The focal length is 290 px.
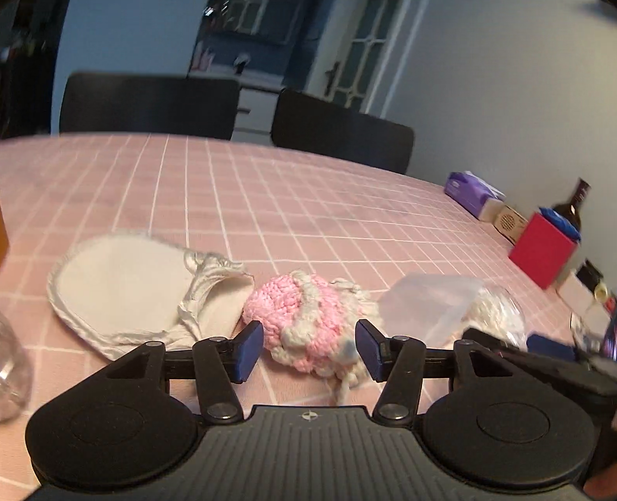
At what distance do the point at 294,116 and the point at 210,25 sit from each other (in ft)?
5.568

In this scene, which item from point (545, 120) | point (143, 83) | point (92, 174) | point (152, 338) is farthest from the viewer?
point (545, 120)

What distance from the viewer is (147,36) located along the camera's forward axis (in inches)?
42.73

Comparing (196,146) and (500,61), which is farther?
(500,61)

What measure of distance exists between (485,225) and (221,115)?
65.6 cm

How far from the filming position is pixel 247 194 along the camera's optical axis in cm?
36.6

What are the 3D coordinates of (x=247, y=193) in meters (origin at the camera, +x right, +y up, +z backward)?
(-0.080, 0.074, -0.368)

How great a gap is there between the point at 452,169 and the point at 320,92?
1.226m

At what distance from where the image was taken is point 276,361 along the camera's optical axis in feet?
0.547

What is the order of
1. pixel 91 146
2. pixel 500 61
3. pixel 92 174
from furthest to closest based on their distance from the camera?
pixel 500 61
pixel 91 146
pixel 92 174

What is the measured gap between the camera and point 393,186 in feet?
1.946

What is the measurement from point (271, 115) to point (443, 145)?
124.9 centimetres

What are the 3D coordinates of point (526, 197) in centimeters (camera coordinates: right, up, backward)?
(55.8, 13.8, -58.7)

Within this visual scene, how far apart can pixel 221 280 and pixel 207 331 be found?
0.128ft

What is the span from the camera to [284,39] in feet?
5.986

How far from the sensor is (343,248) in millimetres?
325

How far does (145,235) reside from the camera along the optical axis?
22.7cm

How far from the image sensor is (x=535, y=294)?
1.330 ft

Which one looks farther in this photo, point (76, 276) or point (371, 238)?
point (371, 238)

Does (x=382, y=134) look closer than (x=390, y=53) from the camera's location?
Yes

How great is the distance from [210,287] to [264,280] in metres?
0.065

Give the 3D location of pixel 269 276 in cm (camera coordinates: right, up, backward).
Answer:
(-3.4, -2.2, -25.0)

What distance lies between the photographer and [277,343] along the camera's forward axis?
0.545 feet
